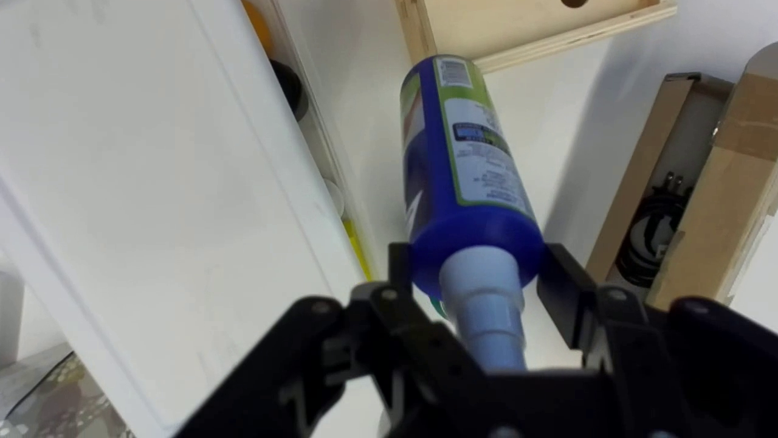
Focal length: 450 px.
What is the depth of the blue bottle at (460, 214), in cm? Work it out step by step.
Actual size: about 4.7 cm
Endpoints: (406, 221), (530, 206)
Size in pixels = sqrt((530 - 406)^2 + (221 - 206)^2) = 125 px
Depth = focal length * actual size / size in pixels = 450 * 4.7 / 125 = 16.9 cm
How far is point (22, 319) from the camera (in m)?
0.43
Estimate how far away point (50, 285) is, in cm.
29.6
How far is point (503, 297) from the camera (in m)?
0.14
